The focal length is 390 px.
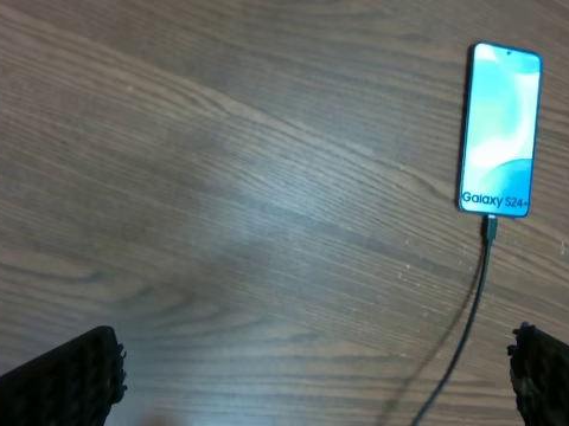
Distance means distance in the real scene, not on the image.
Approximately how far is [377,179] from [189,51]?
18.7 centimetres

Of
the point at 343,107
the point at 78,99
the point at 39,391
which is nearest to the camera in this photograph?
the point at 39,391

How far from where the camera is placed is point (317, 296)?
32.7 centimetres

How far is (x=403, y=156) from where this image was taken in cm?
33.8

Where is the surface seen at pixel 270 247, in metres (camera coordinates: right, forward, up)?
(-0.011, 0.320, -0.029)

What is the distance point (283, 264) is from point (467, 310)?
18.1 cm

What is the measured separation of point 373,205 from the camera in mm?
334

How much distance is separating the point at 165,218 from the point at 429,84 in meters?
0.257

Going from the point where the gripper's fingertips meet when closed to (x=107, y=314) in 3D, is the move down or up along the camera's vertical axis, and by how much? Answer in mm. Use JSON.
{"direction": "down", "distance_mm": 43}

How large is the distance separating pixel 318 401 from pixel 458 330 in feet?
0.474

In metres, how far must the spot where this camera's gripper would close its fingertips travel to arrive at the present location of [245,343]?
0.237

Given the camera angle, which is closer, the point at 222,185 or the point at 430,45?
the point at 222,185

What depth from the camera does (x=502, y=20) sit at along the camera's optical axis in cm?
35.5

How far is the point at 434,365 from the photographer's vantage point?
34.6cm

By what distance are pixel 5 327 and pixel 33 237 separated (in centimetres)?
6.8

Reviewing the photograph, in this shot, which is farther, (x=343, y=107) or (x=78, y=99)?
(x=343, y=107)

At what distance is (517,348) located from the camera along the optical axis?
90mm

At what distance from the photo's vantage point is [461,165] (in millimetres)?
347

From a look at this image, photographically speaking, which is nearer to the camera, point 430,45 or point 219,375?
point 219,375

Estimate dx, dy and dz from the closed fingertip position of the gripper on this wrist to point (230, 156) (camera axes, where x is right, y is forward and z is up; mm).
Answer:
(-47, 218, 79)

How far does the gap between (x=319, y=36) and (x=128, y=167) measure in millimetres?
190

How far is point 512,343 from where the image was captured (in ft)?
1.180

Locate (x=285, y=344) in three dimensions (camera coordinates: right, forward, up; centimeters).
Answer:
(0.1, 32.3, -11.1)

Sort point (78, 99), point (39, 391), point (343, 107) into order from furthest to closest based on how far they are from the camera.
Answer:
1. point (343, 107)
2. point (78, 99)
3. point (39, 391)

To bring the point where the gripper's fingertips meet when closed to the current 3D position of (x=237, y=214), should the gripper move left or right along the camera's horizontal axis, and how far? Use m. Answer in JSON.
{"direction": "left", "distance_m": 0.042}

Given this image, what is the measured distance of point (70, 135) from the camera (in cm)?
29.4

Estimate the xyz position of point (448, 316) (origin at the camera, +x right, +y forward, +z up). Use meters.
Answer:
(0.152, 0.348, -0.096)
